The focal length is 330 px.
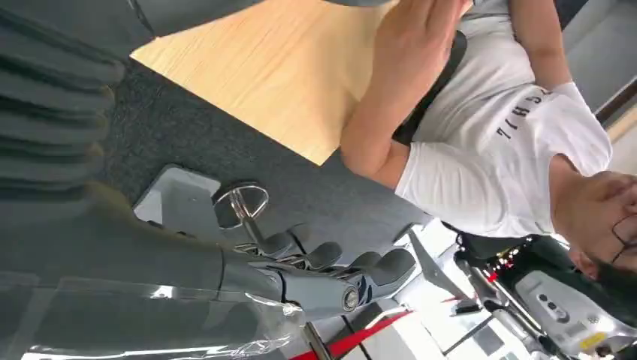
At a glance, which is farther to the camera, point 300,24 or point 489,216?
point 489,216

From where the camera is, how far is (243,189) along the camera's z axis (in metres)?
1.69

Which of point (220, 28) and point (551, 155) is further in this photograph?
point (551, 155)

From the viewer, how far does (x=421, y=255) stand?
342.3cm

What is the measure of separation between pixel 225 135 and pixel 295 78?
3.427ft

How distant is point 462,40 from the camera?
668 mm

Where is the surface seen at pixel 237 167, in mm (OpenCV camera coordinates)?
(-395, -70, 1587)

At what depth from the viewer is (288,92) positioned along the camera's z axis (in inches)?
17.53

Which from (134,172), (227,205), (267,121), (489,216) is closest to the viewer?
(267,121)

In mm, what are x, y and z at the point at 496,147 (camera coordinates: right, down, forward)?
(366, -71, 665)

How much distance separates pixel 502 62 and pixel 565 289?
1.12 meters

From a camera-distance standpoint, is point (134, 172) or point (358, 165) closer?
point (358, 165)

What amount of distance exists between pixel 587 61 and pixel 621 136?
65.0 cm

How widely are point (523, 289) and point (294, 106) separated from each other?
1505mm

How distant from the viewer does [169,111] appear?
1195 millimetres

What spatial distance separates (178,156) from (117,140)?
0.24m

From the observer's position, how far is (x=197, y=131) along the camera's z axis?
131.9 centimetres

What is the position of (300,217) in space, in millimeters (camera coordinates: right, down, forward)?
(-128, 241, 2236)

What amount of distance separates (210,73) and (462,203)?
50.4 centimetres

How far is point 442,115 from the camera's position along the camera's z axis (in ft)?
2.43

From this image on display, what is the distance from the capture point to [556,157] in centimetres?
64.6

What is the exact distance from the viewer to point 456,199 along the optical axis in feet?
2.05

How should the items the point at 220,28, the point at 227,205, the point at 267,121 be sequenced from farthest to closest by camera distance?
the point at 227,205 → the point at 267,121 → the point at 220,28
